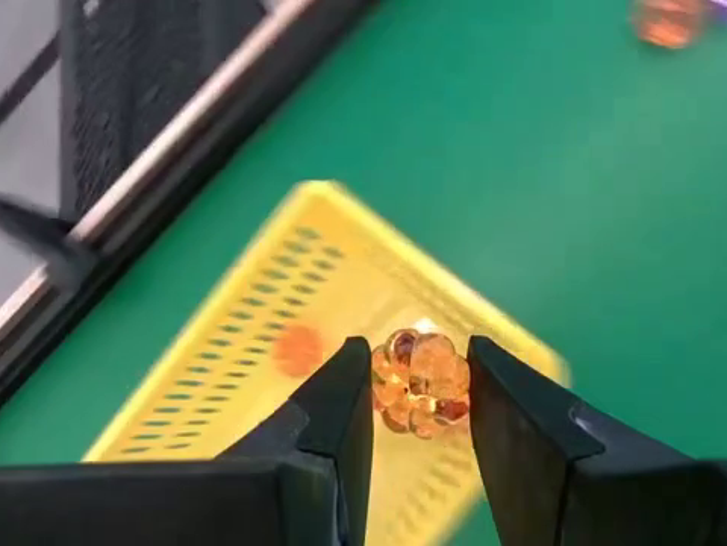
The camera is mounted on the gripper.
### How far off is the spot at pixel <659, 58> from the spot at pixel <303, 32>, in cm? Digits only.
16.5

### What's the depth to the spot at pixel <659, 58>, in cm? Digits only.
21.2

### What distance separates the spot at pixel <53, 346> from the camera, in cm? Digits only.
25.3

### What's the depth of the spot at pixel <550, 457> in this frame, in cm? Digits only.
6.3

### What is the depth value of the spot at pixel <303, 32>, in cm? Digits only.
24.4

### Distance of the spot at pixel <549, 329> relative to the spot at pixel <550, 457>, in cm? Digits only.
13.9

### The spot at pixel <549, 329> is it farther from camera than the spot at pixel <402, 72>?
no

